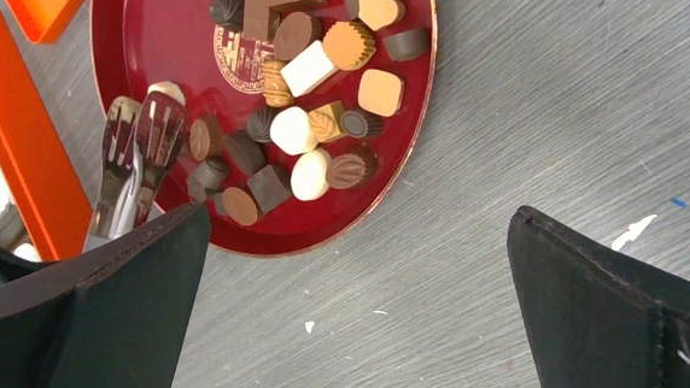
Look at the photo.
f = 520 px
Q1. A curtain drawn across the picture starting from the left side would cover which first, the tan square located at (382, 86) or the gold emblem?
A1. the gold emblem

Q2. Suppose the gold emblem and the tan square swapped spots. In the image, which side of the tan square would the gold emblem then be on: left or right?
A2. right

